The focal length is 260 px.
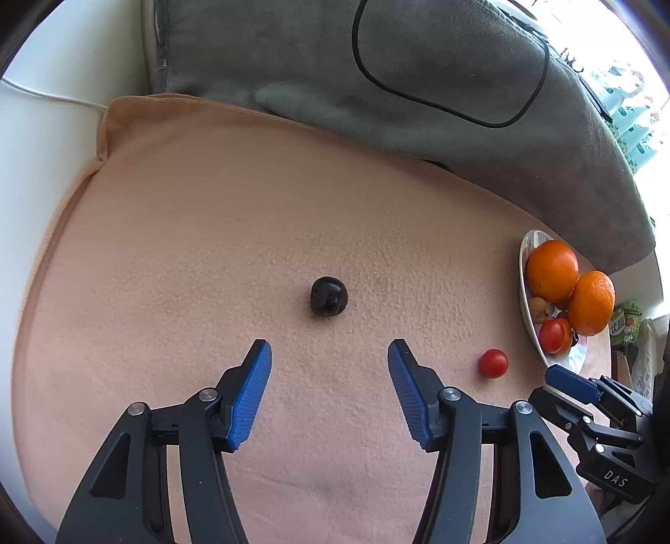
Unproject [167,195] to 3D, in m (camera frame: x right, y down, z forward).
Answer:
(-0.126, -0.064, 0.163)

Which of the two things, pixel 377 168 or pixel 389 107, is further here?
pixel 377 168

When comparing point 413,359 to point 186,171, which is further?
point 186,171

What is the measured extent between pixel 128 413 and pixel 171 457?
84 millimetres

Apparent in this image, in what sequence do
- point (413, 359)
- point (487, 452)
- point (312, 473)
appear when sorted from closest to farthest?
point (413, 359), point (312, 473), point (487, 452)

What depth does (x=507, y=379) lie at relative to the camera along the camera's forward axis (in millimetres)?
181

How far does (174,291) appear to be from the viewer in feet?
0.471

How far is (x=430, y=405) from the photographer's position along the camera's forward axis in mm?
70

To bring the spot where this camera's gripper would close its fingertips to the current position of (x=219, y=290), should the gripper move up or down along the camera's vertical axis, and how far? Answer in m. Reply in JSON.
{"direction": "up", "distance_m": 0.027}

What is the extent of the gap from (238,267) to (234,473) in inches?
5.17

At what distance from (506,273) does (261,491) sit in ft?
0.932

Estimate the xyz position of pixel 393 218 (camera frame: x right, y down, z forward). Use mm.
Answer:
(52, -50, 207)

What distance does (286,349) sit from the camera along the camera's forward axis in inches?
5.95

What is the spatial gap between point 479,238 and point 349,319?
0.166 m

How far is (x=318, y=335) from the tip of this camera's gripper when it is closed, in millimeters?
29

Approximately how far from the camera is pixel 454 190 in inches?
9.52

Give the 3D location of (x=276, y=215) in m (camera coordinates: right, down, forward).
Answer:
(-0.039, -0.045, 0.181)

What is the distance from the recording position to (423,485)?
0.131m

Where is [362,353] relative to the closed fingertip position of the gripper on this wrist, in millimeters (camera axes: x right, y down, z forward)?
(21, 14, 31)

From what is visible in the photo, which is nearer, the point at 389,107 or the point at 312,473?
the point at 312,473

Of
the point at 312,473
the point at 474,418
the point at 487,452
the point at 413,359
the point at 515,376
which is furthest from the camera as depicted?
the point at 515,376

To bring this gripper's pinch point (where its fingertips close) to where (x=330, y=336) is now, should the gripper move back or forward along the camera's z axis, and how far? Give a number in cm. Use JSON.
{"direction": "forward", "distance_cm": 3.0}

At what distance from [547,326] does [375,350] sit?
182 mm

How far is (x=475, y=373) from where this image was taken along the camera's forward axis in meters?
0.176

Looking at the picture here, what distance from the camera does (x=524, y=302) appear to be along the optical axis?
0.596 feet

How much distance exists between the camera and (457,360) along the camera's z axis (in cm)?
17.6

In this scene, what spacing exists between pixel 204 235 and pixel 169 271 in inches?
1.38
